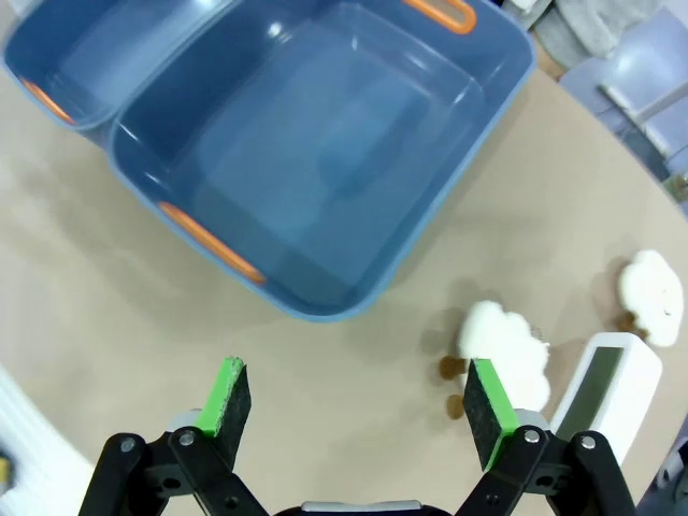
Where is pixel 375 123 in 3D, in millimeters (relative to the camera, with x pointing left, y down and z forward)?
(-26, -122, 318)

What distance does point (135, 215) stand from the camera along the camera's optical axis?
299mm

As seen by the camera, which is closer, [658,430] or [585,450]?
[585,450]

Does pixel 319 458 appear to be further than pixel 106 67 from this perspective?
No

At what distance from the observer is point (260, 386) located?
0.948 feet

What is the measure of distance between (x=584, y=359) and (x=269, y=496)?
0.298 m

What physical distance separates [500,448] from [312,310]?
158 millimetres

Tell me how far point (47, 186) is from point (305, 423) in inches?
12.84

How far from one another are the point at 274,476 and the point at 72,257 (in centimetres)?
25.8

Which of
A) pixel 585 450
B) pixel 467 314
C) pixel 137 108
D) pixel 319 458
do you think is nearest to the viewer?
pixel 585 450

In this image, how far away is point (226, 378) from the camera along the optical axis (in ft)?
0.384

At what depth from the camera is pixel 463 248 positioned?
0.316m

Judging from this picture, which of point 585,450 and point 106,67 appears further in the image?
point 106,67

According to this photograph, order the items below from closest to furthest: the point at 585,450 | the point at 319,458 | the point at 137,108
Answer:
the point at 585,450
the point at 137,108
the point at 319,458

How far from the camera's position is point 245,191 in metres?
0.302

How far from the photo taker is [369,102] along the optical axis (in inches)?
12.62

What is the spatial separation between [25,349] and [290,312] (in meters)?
0.288

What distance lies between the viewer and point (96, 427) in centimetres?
27.2

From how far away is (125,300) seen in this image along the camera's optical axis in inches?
11.40

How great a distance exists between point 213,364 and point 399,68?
30.5cm

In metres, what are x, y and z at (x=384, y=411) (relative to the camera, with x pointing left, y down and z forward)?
(-0.031, 0.115, 0.292)

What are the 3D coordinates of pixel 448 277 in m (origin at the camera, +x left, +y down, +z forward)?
(-0.085, 0.010, 0.311)

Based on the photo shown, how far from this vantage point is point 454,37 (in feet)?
0.982
